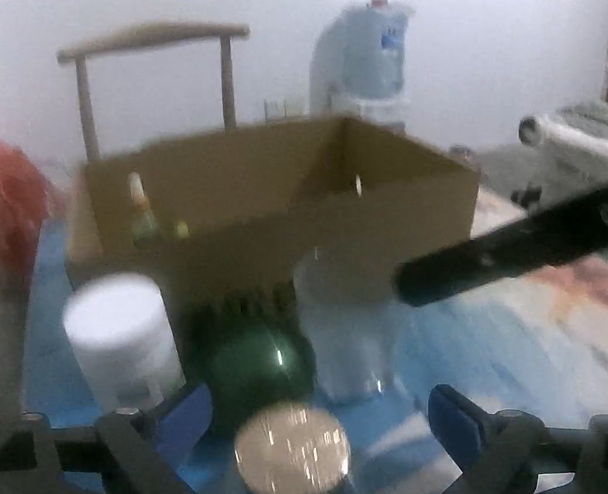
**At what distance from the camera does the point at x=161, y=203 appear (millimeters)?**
433 millimeters or so.

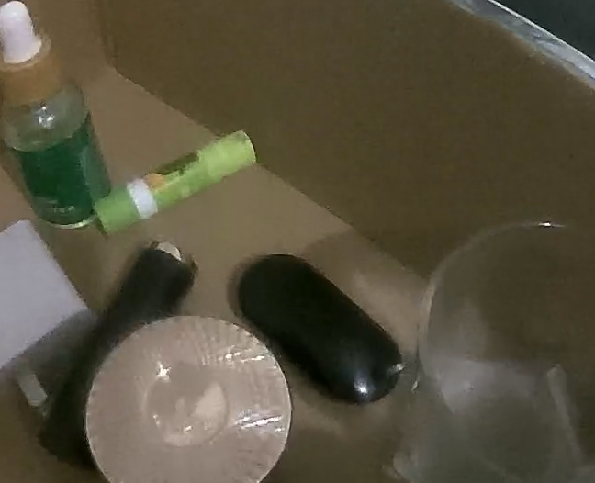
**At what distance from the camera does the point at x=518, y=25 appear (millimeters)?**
343 millimeters or so.

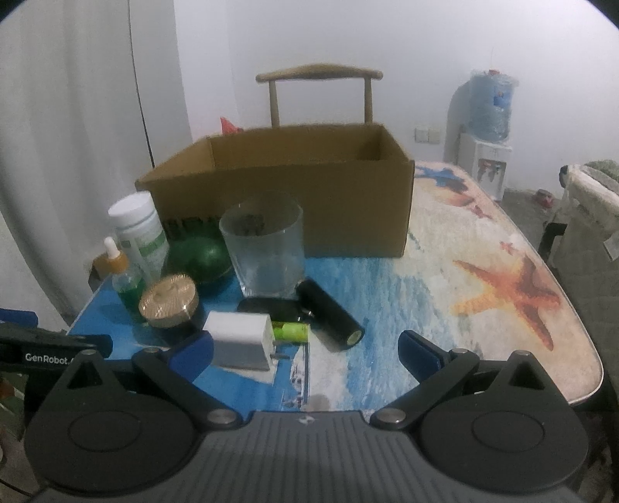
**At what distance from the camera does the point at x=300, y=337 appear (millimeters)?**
224 millimeters or so.

